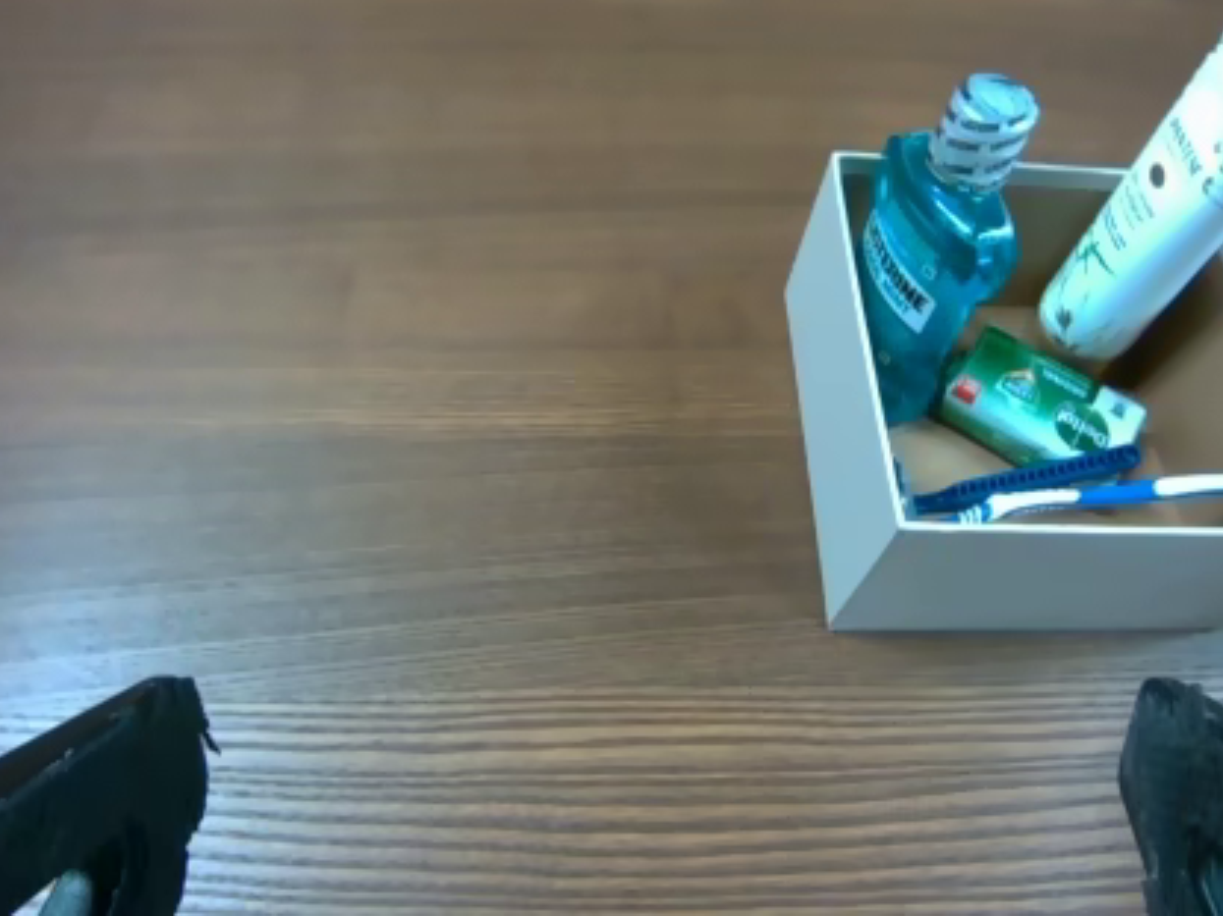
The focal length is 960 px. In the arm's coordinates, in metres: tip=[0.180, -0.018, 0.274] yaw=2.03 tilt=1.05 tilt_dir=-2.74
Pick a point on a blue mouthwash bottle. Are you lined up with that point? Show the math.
Blue mouthwash bottle: pixel (935, 254)
Going straight down, the gripper lands: below the picture
Gap right in the picture ≈ 0.123 m
Gap up in the picture ≈ 0.227 m
Picture right, in the arm's axes = (cos(yaw), sin(yaw)) = (cos(2.03), sin(2.03)) = (-0.443, 0.896)
Picture up, in the arm's axes = (-sin(yaw), cos(yaw)) = (-0.896, -0.443)
Move = gap right × picture right + gap up × picture up = 0.123 × (-0.443, 0.896) + 0.227 × (-0.896, -0.443) = (-0.258, 0.010) m
New position = tip + move = (0.180, -0.018) + (-0.258, 0.010) = (-0.078, -0.008) m
Length of the move = √((-0.258)² + 0.010²) = 0.258 m
Lined up (within 0.02 m)? 0.258 ≥ 0.02, so no
